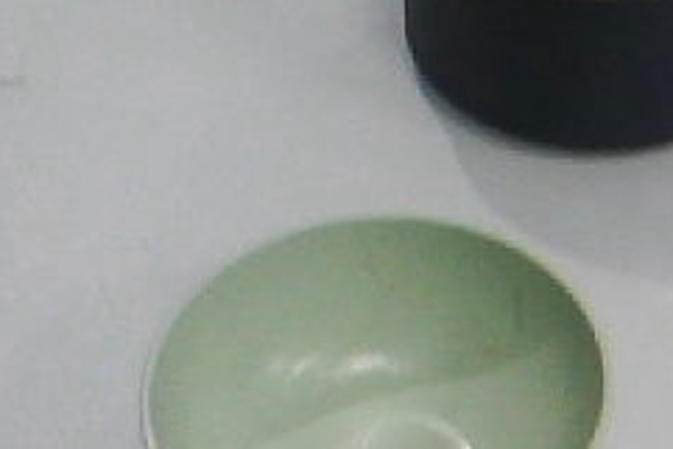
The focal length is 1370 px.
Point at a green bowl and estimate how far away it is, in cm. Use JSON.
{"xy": [378, 389], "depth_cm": 47.1}
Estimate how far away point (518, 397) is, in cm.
45.9
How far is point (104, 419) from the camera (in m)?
0.45
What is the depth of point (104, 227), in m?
0.51
